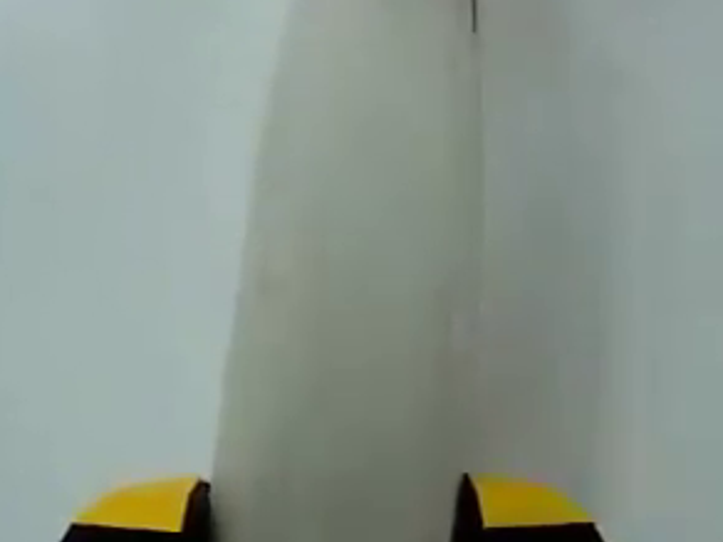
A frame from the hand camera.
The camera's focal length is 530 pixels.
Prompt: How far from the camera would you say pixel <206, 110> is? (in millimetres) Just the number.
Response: 169

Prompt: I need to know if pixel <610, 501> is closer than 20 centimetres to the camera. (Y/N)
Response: Y

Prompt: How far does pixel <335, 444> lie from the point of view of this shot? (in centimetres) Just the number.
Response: 9.9

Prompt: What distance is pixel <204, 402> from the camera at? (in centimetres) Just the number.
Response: 14.5

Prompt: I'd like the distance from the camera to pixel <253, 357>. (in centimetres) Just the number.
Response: 10.6

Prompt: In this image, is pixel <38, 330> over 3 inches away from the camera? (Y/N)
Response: Y

